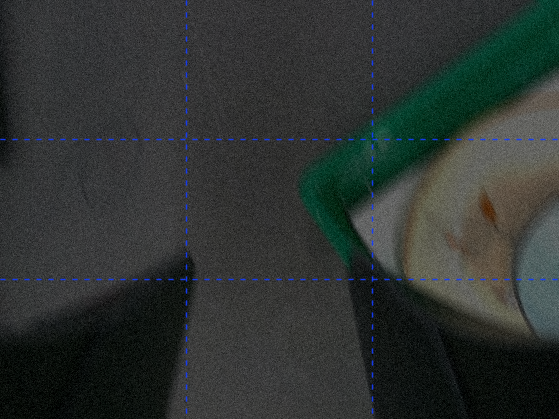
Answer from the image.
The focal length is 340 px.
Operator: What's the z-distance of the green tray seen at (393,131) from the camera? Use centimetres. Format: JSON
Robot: {"value_cm": 24.6}
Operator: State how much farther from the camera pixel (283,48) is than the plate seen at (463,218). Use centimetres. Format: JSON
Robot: {"value_cm": 5.9}
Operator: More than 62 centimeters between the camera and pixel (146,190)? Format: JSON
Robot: {"value": false}
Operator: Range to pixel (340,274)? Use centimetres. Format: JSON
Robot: {"value_cm": 30.5}
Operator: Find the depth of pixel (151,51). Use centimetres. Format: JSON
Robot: {"value_cm": 35.1}
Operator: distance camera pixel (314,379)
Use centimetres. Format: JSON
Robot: {"value_cm": 31.1}
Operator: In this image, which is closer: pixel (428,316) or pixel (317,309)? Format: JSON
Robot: {"value": "pixel (428,316)"}
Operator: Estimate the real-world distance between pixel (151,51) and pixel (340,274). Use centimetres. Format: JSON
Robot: {"value_cm": 29.4}
